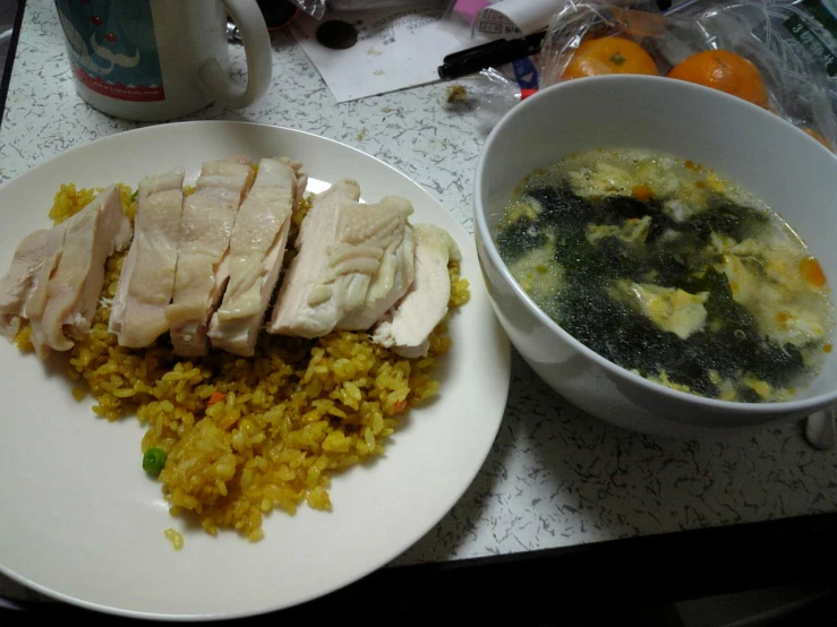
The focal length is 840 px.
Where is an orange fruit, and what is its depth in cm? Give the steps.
Position in the image: (724, 75)
Edge pixels: (677, 63), (766, 87)
Span in the image = √((766 - 677)² + (87 - 63)²) = 92 px
Actual span ≈ 5.5 cm
Distance = focal length × actual span / span in the image = 840 × 5.5 / 92 = 50.2 cm
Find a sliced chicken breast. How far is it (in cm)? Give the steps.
Position in the image: (204, 252)
Edge pixels: (181, 354), (227, 160)
Span in the image = √((227 - 181)² + (354 - 160)²) = 199 px
Actual span ≈ 9.0 cm
Distance = focal length × actual span / span in the image = 840 × 9.0 / 199 = 38.0 cm
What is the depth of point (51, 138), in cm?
46.2
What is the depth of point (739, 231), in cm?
39.9
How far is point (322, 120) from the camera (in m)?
0.50
